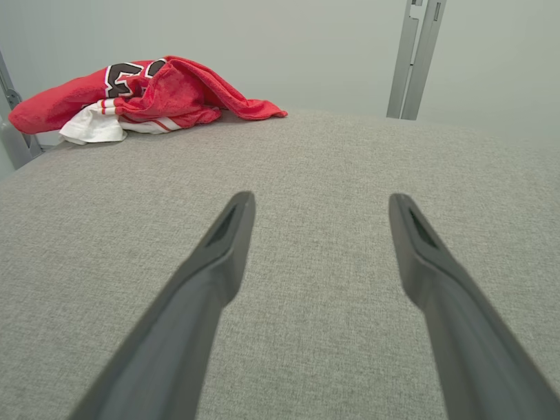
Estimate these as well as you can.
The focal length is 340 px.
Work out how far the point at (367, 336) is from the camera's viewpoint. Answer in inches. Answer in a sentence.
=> The point at (367, 336) appears at a camera distance of 8.0 inches.
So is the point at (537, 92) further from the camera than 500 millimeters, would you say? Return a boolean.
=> True
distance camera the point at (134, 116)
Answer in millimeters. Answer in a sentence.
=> Along the camera's viewing axis, the point at (134, 116) is 388 millimeters out.
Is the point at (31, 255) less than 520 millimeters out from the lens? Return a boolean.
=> True
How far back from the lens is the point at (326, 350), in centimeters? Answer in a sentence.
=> In camera coordinates, the point at (326, 350) has a depth of 20.0 centimeters.
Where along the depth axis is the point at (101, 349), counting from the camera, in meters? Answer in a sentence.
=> Along the camera's viewing axis, the point at (101, 349) is 0.208 meters out.
